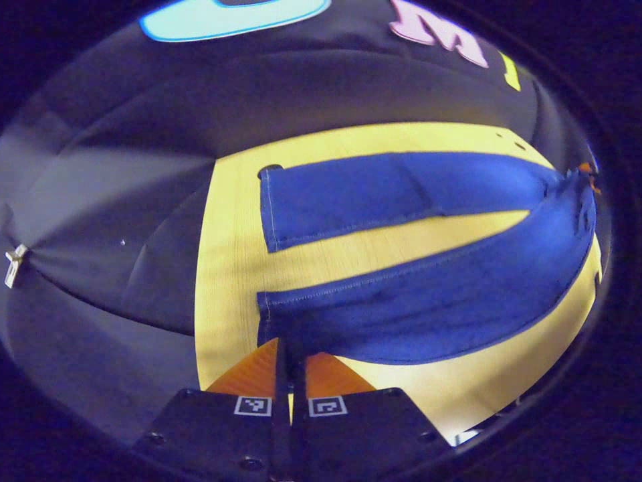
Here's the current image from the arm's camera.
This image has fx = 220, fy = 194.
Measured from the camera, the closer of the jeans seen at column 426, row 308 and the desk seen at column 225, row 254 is the jeans.
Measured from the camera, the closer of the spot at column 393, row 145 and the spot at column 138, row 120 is the spot at column 138, row 120.
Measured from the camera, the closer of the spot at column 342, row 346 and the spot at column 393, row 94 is the spot at column 342, row 346.
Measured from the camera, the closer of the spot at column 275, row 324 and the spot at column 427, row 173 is the spot at column 275, row 324.
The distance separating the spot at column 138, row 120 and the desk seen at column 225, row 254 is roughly 35 cm.
